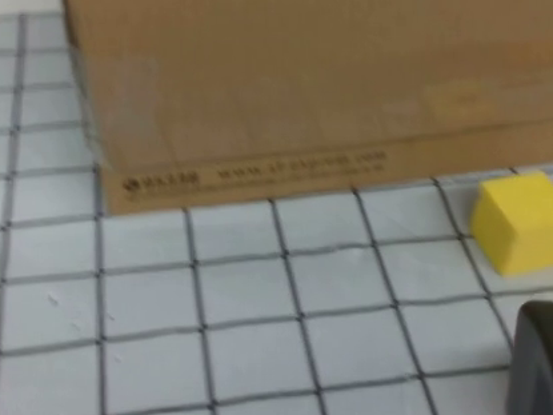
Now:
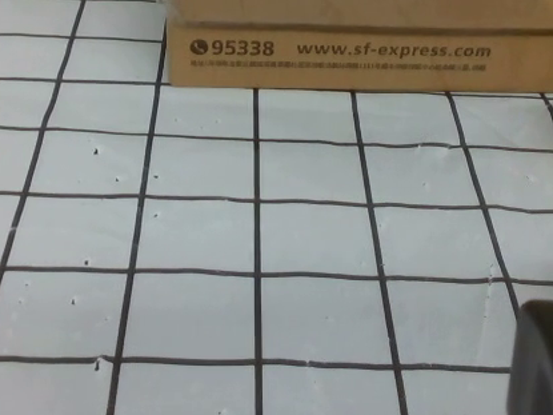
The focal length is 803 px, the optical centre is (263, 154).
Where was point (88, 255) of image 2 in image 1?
[62, 410]
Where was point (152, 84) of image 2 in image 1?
[92, 218]
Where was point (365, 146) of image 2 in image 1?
[289, 256]
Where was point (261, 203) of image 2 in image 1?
[206, 330]
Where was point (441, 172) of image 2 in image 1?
[357, 274]
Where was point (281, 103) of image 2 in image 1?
[210, 220]
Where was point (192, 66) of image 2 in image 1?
[127, 201]
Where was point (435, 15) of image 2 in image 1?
[335, 135]
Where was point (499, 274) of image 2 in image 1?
[413, 371]
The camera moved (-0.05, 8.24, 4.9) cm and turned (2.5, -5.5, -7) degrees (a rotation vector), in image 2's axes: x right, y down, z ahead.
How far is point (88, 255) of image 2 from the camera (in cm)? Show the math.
In image 1: (62, 410)
Lens distortion: small
Without the rotation = (62, 410) rotated by (-2.5, 5.5, 7) degrees = (108, 422)
Shift in y = 422 - 255 = 167 px
Pixels from centre = 422 - 154 = 268 px
Depth = (focal length * move down - pixels from centre * move ahead) / shift = (803 * 8.24 - 268 * 4.9) / 167 = (6616.72 - 1313.2) / 167 = 5303.52 / 167 = 31.8 cm
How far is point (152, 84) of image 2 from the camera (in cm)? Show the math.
In image 1: (92, 218)
Lens distortion: small
Without the rotation = (92, 218) rotated by (-2.5, 5.5, 7) degrees = (162, 236)
Shift in y = 236 - 84 = 152 px
Pixels from centre = 236 - 154 = 82 px
Depth = (focal length * move down - pixels from centre * move ahead) / shift = (803 * 8.24 - 82 * 4.9) / 152 = (6616.72 - 401.8) / 152 = 6214.92 / 152 = 40.9 cm
